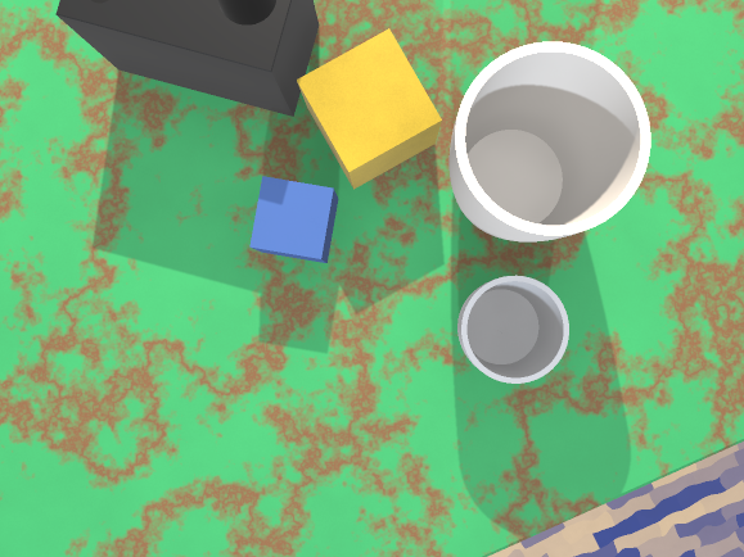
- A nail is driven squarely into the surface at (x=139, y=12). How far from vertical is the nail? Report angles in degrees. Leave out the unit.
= 0
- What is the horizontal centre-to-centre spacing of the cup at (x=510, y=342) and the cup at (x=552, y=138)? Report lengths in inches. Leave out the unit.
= 3
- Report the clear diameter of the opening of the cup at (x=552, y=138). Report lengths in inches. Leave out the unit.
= 3
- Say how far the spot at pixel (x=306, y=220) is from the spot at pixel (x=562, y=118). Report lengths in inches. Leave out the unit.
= 5
